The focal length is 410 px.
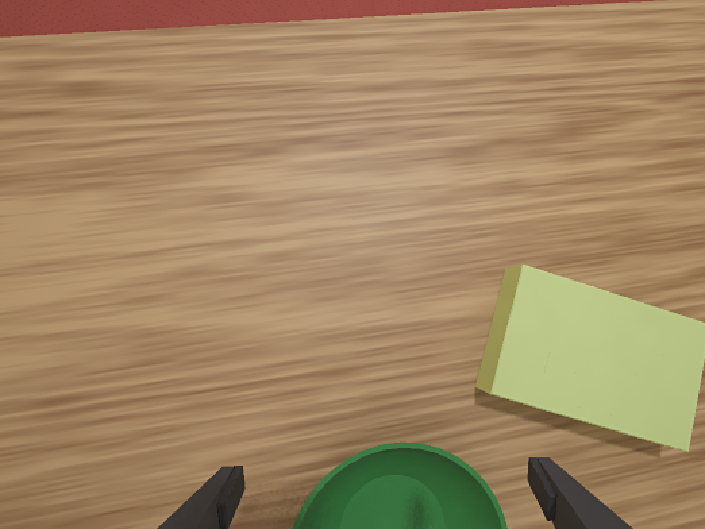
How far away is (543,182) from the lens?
28.2 centimetres

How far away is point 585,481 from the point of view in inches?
10.24

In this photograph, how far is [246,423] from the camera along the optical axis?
25.5 cm

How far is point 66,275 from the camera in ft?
0.856

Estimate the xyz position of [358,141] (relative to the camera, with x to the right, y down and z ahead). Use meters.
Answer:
(0.005, -0.083, 0.279)

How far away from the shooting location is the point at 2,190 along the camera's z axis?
0.265 meters

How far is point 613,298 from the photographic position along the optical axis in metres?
0.247

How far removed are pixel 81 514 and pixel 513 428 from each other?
260mm

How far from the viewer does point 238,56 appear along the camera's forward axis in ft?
0.925

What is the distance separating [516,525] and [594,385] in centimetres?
10.2

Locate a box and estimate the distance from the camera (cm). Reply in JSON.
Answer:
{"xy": [594, 356], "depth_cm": 24.2}

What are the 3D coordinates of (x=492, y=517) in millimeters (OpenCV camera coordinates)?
(79, 141, 227)

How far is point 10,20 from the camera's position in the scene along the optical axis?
1.207m
